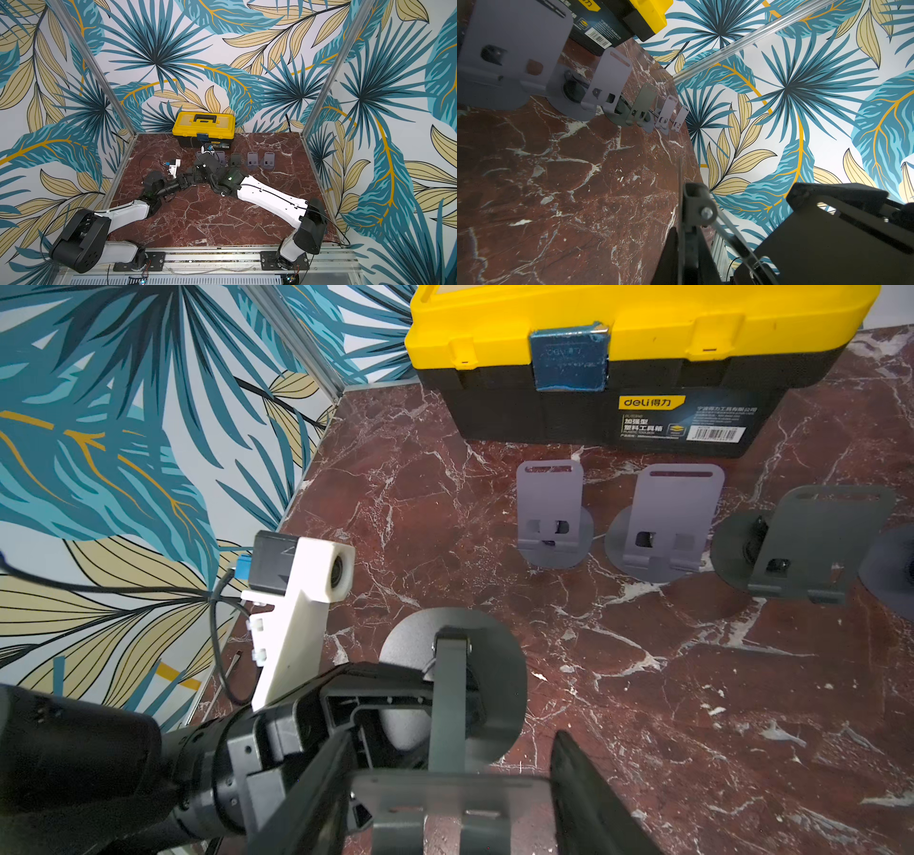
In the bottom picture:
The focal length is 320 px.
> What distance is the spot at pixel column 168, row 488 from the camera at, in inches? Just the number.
18.7
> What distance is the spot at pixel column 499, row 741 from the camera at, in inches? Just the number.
6.6
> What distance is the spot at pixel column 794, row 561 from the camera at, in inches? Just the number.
9.6
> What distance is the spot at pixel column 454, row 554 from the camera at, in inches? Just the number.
16.3
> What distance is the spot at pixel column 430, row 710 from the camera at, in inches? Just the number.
6.2
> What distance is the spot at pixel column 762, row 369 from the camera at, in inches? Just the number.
9.3
